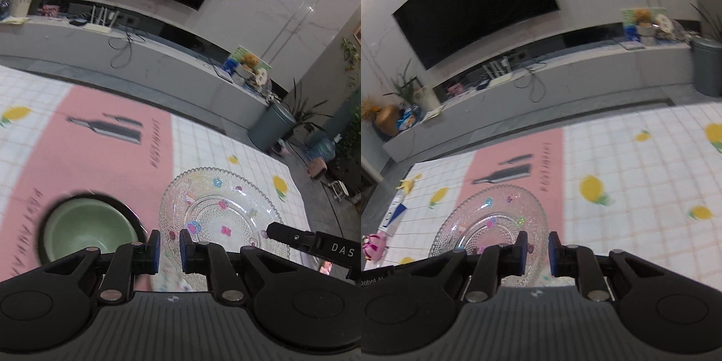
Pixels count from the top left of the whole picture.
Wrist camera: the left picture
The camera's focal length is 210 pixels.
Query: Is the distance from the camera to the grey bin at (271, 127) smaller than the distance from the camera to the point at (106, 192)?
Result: Nope.
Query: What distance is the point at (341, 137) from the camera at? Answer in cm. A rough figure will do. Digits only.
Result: 199
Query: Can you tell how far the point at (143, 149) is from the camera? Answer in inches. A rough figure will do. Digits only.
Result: 17
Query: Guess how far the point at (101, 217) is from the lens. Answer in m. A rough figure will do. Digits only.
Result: 0.22
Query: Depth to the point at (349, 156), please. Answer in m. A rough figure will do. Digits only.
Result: 2.03
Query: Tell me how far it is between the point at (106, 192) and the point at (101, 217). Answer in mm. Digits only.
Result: 121
